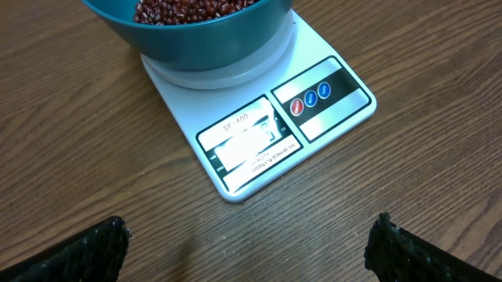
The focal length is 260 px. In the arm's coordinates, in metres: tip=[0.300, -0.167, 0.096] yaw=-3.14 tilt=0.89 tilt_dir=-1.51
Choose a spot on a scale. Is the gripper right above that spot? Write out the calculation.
Scale: pixel (337, 117)
Going straight down, the gripper lands at: (259, 245)
Gap right in the picture ≈ 0.065 m
Gap up in the picture ≈ 0.098 m
Picture right, in the arm's axes = (cos(yaw), sin(yaw)) = (cos(-3.14), sin(-3.14)) = (-1.000, -0.002)
Picture up, in the arm's axes = (-sin(yaw), cos(yaw)) = (0.002, -1.000)
Move = gap right × picture right + gap up × picture up = 0.065 × (-1.000, -0.002) + 0.098 × (0.002, -1.000) = (-0.065, -0.098) m
New position = tip + move = (0.300, -0.167) + (-0.065, -0.098) = (0.235, -0.265) m
Length of the move = √((-0.065)² + (-0.098)²) = 0.118 m
Lined up (within 0.02 m)? 0.118 ≥ 0.02, so no
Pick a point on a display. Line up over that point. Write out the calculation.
Display: pixel (247, 145)
Going straight down, the gripper lands at: (259, 245)
Gap right in the picture ≈ -0.009 m
Gap up in the picture ≈ 0.073 m
Picture right, in the arm's axes = (cos(yaw), sin(yaw)) = (cos(-3.14), sin(-3.14)) = (-1.000, -0.002)
Picture up, in the arm's axes = (-sin(yaw), cos(yaw)) = (0.002, -1.000)
Move = gap right × picture right + gap up × picture up = -0.009 × (-1.000, -0.002) + 0.073 × (0.002, -1.000) = (0.009, -0.073) m
New position = tip + move = (0.300, -0.167) + (0.009, -0.073) = (0.309, -0.240) m
Length of the move = √(0.009² + (-0.073)²) = 0.074 m
Lined up before moving (within 0.02 m)? 0.074 ≥ 0.02, so no
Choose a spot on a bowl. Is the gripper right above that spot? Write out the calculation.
Bowl: pixel (205, 39)
Going straight down, the gripper lands at: (259, 245)
Gap right in the picture ≈ -0.029 m
Gap up in the picture ≈ 0.111 m
Picture right, in the arm's axes = (cos(yaw), sin(yaw)) = (cos(-3.14), sin(-3.14)) = (-1.000, -0.002)
Picture up, in the arm's axes = (-sin(yaw), cos(yaw)) = (0.002, -1.000)
Move = gap right × picture right + gap up × picture up = -0.029 × (-1.000, -0.002) + 0.111 × (0.002, -1.000) = (0.029, -0.111) m
New position = tip + move = (0.300, -0.167) + (0.029, -0.111) = (0.329, -0.278) m
Length of the move = √(0.029² + (-0.111)²) = 0.115 m
Lined up (within 0.02 m)? 0.115 ≥ 0.02, so no
